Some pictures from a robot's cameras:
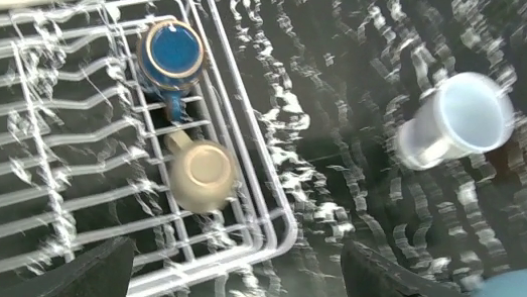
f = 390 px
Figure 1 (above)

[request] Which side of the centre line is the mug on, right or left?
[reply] left
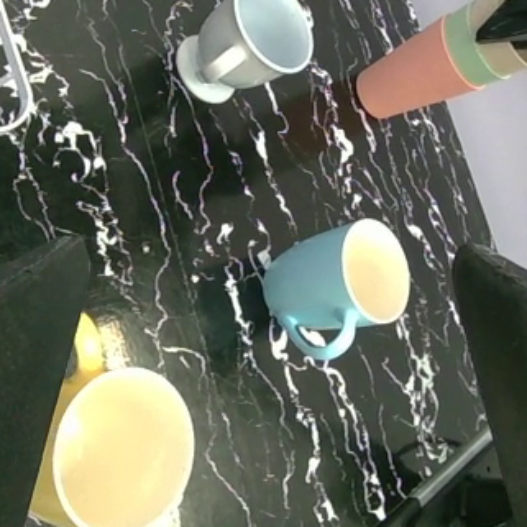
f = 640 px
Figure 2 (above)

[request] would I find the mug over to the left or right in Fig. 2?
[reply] right
